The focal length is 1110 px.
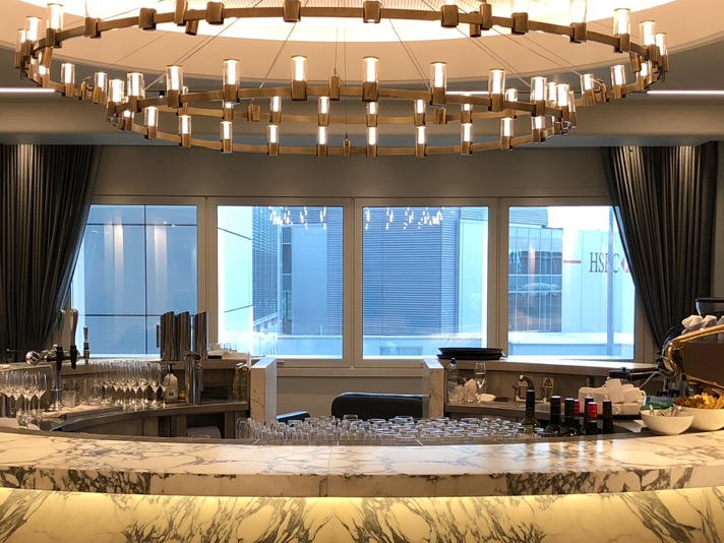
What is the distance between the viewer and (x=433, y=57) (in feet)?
24.7

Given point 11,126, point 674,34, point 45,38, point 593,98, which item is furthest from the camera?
point 11,126

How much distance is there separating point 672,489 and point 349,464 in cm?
104

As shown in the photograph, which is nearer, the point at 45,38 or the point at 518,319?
the point at 45,38

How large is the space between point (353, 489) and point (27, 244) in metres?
7.76

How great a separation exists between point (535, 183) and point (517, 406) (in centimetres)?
401

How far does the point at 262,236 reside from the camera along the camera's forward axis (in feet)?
35.0

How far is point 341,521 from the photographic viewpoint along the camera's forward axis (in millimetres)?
3352

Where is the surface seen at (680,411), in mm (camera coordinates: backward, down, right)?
(-4049, 514, 1170)

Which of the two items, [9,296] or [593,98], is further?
[9,296]

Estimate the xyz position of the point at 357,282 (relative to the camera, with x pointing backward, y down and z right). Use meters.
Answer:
(-10.61, 0.11, -0.04)

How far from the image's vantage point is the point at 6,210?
10.1 meters

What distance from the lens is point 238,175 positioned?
34.8 feet

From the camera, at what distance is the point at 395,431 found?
4.16 metres

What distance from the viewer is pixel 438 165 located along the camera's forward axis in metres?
10.6

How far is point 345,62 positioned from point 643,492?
15.9 feet

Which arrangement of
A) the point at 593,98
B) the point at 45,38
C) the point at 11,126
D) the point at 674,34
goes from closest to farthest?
1. the point at 45,38
2. the point at 593,98
3. the point at 674,34
4. the point at 11,126

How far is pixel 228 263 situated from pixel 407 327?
1.82 metres

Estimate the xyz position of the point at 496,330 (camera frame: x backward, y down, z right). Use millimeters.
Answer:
(-10605, 574, 1288)

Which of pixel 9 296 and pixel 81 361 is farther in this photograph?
pixel 9 296

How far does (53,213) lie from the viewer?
10.2 meters

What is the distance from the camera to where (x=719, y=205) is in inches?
386

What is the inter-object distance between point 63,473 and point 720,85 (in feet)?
21.7
